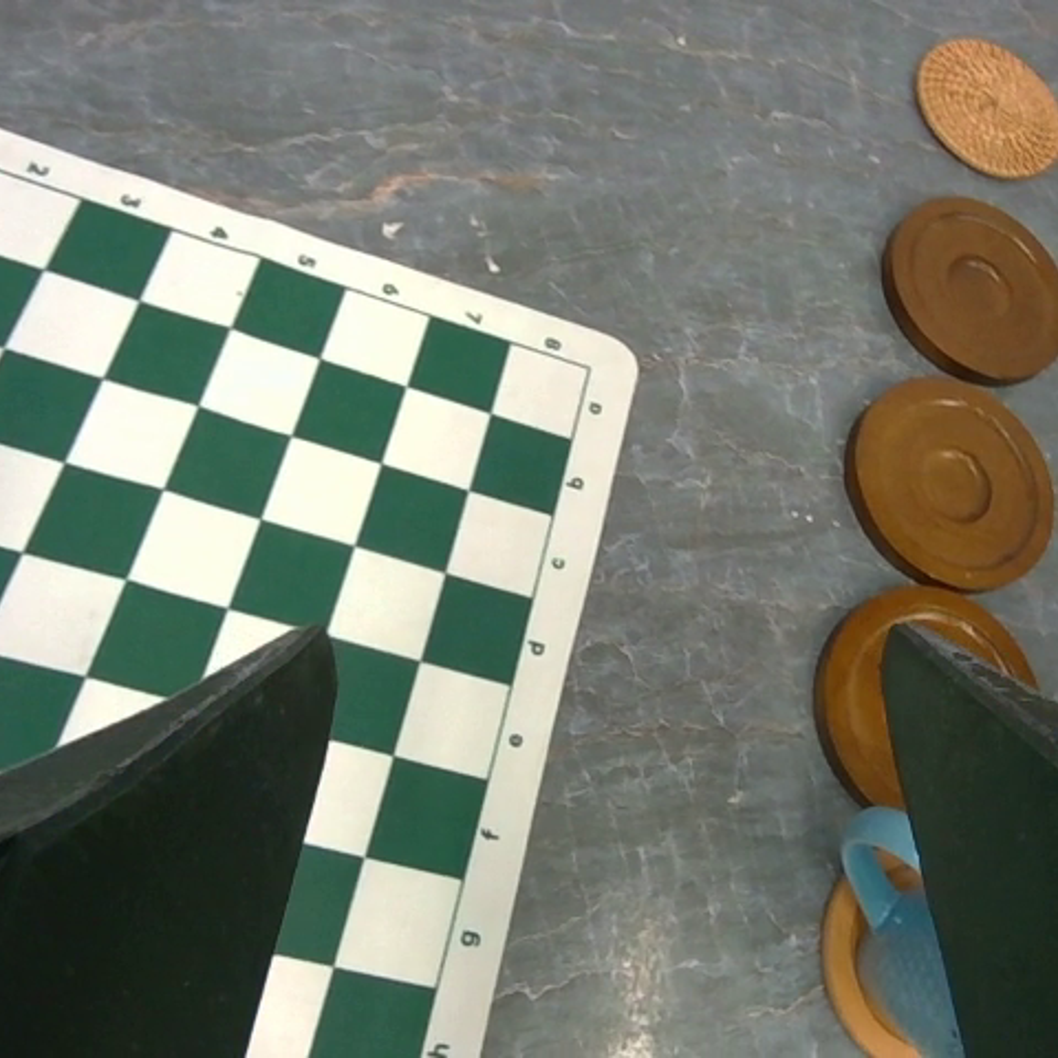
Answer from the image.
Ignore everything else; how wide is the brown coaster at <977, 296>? approx. 10.8 centimetres
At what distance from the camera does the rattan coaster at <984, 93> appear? approx. 56.0 centimetres
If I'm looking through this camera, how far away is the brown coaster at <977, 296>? approx. 50.6 centimetres
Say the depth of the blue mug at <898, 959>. approx. 33.1 centimetres
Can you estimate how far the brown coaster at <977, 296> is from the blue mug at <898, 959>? approx. 33.9 centimetres
